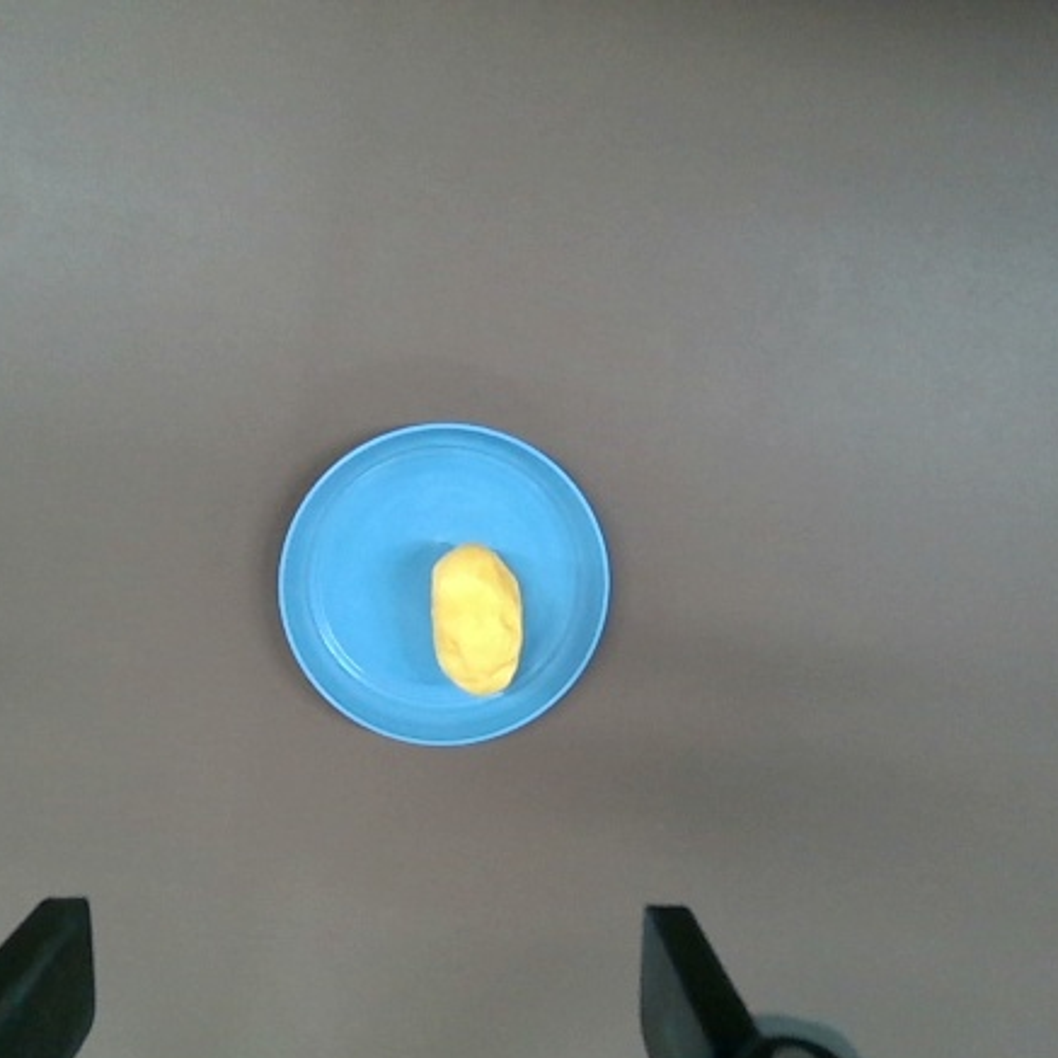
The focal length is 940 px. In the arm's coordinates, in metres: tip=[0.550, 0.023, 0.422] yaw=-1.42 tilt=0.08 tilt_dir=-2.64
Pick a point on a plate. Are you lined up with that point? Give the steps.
Plate: at (422, 490)
Going straight down, the gripper lands at: (392, 551)
Error right in the image ≈ 0.019 m
Error up in the image ≈ 0.037 m
Image right, in the arm's axes = (cos(yaw), sin(yaw)) = (cos(-1.42), sin(-1.42)) = (0.150, -0.989)
Image up, in the arm's axes = (-sin(yaw), cos(yaw)) = (0.989, 0.150)
Move = error right × image right + error up × image up = 0.019 × (0.150, -0.989) + 0.037 × (0.989, 0.150) = (0.039, -0.013) m
New position = tip + move = (0.550, 0.023) + (0.039, -0.013) = (0.589, 0.010) m
Distance to move = √(0.039² + (-0.013)²) = 0.041 m
Lined up (within 0.02 m)? 0.041 ≥ 0.02, so no
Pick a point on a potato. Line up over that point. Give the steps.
Potato: at (475, 599)
Going straight down, the gripper lands at: (392, 551)
Error right in the image ≈ 0.046 m
Error up in the image ≈ -0.020 m
Image right, in the arm's axes = (cos(yaw), sin(yaw)) = (cos(-1.42), sin(-1.42)) = (0.150, -0.989)
Image up, in the arm's axes = (-sin(yaw), cos(yaw)) = (0.989, 0.150)
Move = error right × image right + error up × image up = 0.046 × (0.150, -0.989) + (-0.020) × (0.989, 0.150) = (-0.013, -0.048) m
New position = tip + move = (0.550, 0.023) + (-0.013, -0.048) = (0.537, -0.025) m
Distance to move = √((-0.013)² + (-0.048)²) = 0.050 m
Already lined up (within 0.02 m)? 0.050 ≥ 0.02, so no
